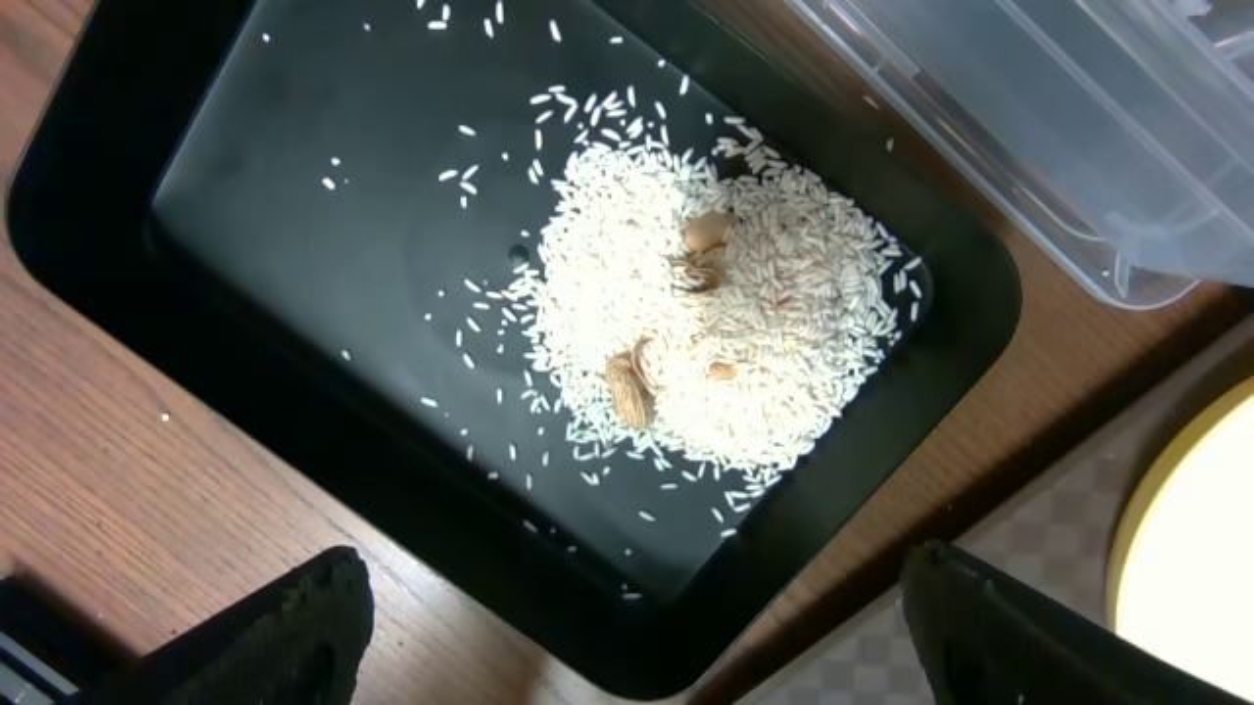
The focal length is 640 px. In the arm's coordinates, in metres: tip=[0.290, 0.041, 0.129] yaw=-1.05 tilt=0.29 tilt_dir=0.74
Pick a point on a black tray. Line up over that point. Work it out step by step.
Black tray: at (245, 271)
Where the gripper would land: (653, 384)
Gap right in the image ≈ -0.155 m
Gap up in the image ≈ 0.037 m
Image right, in the arm's axes = (cos(yaw), sin(yaw)) = (cos(-1.05), sin(-1.05)) = (0.498, -0.867)
Image up, in the arm's axes = (-sin(yaw), cos(yaw)) = (0.867, 0.498)
Move = gap right · image right + gap up · image up = -0.155 · (0.498, -0.867) + 0.037 · (0.867, 0.498) = (-0.045, 0.153) m
Target = tip + move = (0.290, 0.041) + (-0.045, 0.153) = (0.245, 0.194) m
Distance to move = √((-0.045)² + 0.153²) = 0.159 m
Already lined up (within 0.02 m)? 0.159 ≥ 0.02, so no
